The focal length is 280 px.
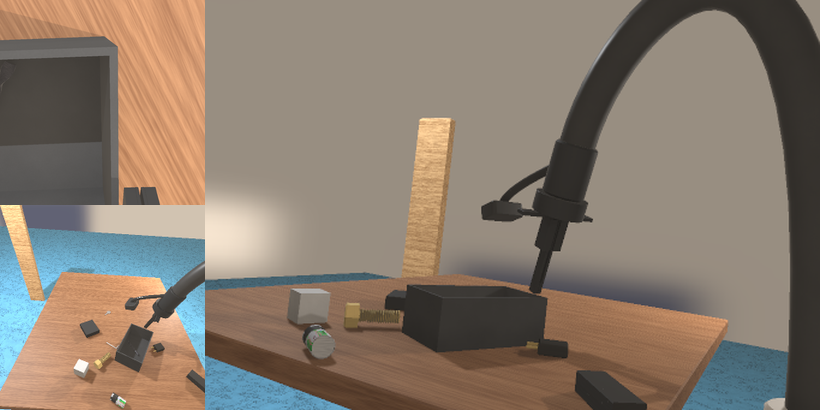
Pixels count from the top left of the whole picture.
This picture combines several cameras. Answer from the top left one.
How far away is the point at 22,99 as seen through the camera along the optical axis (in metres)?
0.174

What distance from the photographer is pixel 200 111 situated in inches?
7.40

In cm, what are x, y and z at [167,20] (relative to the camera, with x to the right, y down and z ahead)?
(3.9, -4.9, 17.0)

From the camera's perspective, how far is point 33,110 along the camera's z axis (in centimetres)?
17.7

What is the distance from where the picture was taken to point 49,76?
17.1 centimetres

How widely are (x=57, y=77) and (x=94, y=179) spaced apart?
7.6 centimetres

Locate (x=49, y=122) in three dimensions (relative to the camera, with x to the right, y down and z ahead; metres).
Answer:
(-0.034, 0.013, 0.180)

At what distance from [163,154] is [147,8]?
0.317 ft

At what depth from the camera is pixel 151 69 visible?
17.8cm

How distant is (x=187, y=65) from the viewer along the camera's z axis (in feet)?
0.586

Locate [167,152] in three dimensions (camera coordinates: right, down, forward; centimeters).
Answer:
(4.4, 3.4, 19.5)

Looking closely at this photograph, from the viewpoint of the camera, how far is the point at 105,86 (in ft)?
0.431

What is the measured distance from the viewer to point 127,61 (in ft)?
0.575

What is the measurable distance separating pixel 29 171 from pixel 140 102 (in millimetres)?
88

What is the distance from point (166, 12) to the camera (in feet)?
0.553
